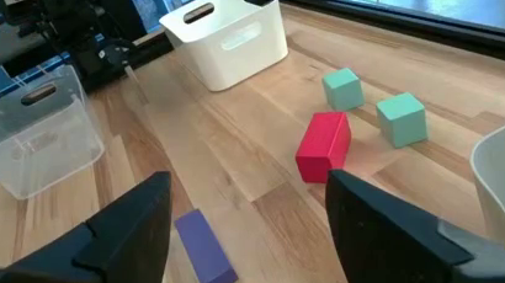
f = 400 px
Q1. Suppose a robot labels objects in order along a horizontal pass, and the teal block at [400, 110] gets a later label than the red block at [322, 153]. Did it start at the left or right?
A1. left

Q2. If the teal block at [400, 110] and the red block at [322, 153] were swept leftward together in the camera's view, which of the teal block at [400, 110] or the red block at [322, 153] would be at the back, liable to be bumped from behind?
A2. the teal block

